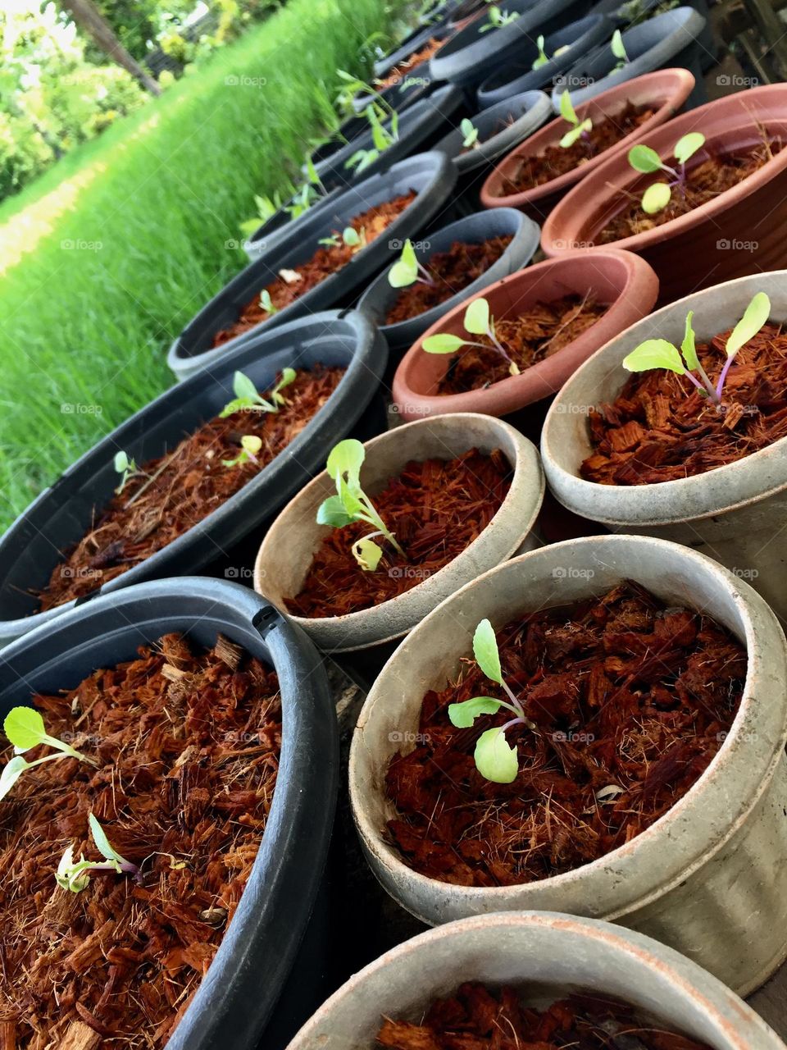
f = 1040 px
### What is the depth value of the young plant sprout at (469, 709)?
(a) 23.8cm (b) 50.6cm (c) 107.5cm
(b)

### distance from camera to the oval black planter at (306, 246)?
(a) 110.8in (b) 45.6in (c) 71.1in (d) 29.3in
(b)

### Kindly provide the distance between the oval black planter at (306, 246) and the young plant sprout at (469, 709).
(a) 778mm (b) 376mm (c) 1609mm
(a)

